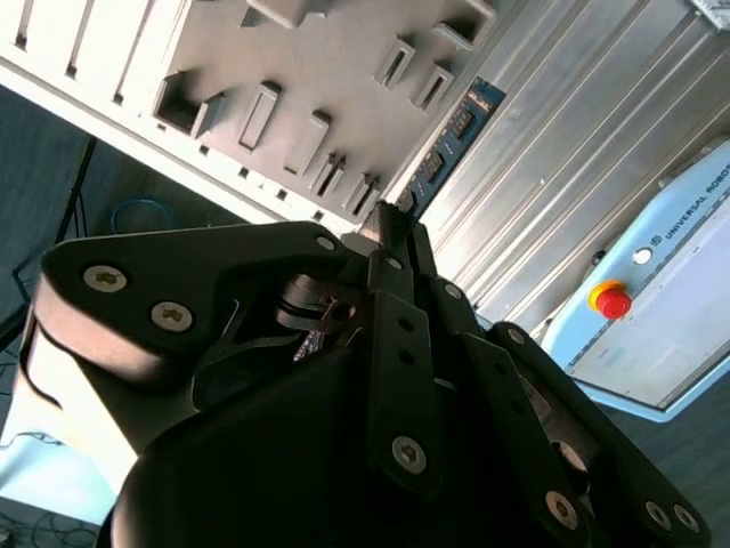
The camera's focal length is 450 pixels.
Q: For this image, determine the depth of the slatted table @ [569, 148]. Answer in cm. Round it. Digits only.
A: 40
Q: what is distance of the surface at [241, 464] to the camera
Answer in cm. Round it. Digits only.
A: 6
Q: Compared with the surface at [622, 155], is the surface at [43, 204] farther from the camera? Reply YES or NO.
A: YES.
Q: I'd like the distance from the camera to the surface at [250, 250]. Answer in cm. Round it. Digits only.
A: 10
Q: closer one? the surface at [564, 127] / the surface at [220, 288]
A: surface at [220, 288]
Q: is the surface at [76, 432] further away than 10 cm from cam
Reply YES or NO.
A: NO.
